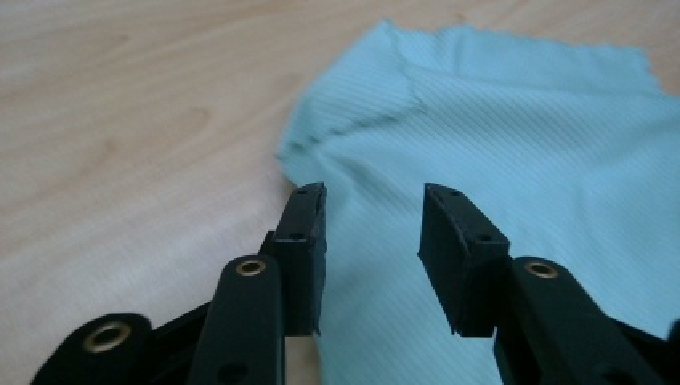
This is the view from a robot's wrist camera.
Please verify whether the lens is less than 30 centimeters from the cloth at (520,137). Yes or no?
Yes.
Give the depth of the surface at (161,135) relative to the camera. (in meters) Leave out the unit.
0.158
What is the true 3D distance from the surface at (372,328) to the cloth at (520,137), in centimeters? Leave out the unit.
12.4
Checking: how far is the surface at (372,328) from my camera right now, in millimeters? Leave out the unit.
132
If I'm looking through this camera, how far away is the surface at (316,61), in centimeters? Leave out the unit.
18.8
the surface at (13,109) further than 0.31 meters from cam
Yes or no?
No.
